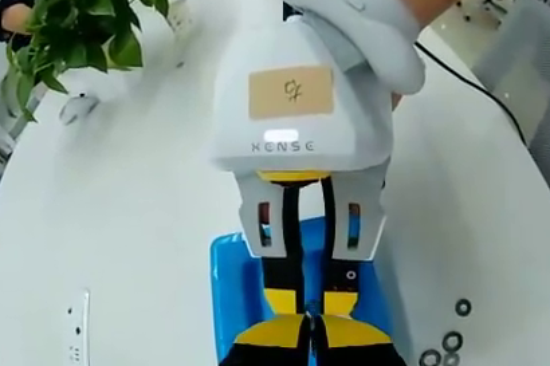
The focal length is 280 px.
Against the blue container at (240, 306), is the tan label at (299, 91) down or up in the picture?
Up

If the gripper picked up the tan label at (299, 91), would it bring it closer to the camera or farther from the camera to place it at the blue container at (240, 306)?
Farther

